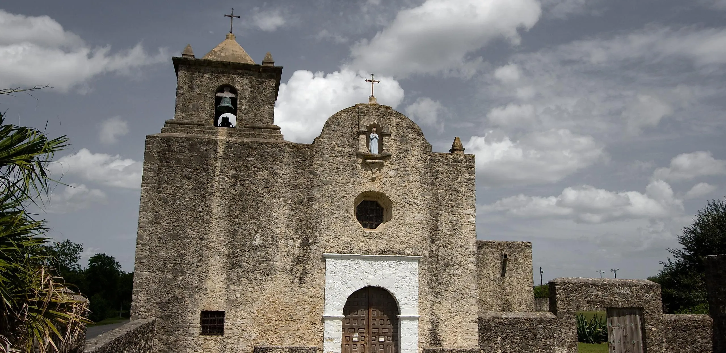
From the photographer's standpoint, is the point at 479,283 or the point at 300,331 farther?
the point at 479,283

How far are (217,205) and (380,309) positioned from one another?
413 cm

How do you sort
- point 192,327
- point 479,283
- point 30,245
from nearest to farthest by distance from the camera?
point 30,245 < point 192,327 < point 479,283

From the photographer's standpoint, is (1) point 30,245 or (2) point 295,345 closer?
(1) point 30,245

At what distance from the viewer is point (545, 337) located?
11.3 meters

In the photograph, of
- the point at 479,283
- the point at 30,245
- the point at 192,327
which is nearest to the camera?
the point at 30,245

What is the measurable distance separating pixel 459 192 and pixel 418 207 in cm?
104

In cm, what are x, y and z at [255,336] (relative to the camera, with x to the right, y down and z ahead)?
(-218, 324, 1042)

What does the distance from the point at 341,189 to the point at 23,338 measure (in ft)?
23.6

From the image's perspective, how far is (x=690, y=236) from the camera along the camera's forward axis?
2162 cm

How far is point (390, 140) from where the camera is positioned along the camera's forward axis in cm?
1173

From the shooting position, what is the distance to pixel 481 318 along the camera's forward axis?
11305 mm

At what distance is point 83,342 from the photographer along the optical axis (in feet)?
17.8

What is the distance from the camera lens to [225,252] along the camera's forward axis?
10.6m

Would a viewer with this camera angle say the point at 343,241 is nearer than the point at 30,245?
No

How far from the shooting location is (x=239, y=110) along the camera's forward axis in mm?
11898

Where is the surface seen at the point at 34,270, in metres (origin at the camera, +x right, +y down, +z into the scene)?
(-3.16, 0.91, 4.93)

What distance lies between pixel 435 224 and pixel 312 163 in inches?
121

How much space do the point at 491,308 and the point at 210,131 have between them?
898 cm

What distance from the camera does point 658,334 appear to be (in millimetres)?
11703

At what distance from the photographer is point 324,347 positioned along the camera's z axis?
10.6 metres

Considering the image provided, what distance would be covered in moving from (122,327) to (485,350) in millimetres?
7286

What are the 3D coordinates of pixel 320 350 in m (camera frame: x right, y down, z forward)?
(-0.87, 3.59, 10.58)
